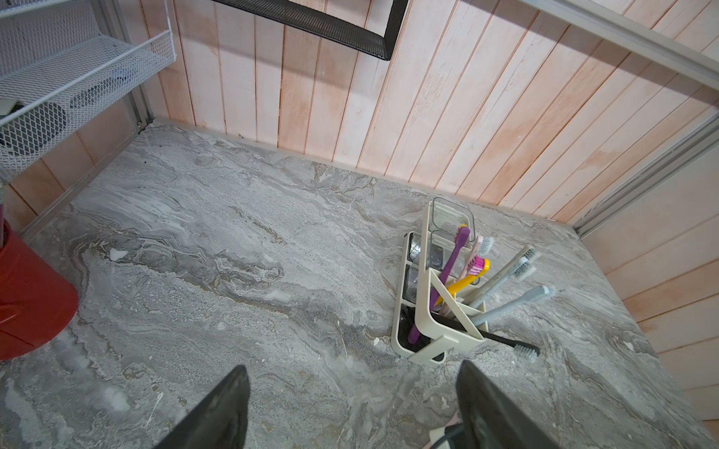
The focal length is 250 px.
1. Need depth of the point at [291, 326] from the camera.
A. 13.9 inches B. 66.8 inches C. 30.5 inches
A.
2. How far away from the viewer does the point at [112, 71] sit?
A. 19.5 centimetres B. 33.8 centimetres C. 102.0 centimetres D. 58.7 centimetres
B.
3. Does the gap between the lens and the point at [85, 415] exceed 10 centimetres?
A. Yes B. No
A.
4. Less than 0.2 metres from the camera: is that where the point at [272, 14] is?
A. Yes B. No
B.
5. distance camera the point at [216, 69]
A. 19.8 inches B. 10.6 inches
A.
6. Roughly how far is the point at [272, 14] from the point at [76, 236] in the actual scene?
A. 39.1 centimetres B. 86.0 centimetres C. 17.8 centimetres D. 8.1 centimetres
A.
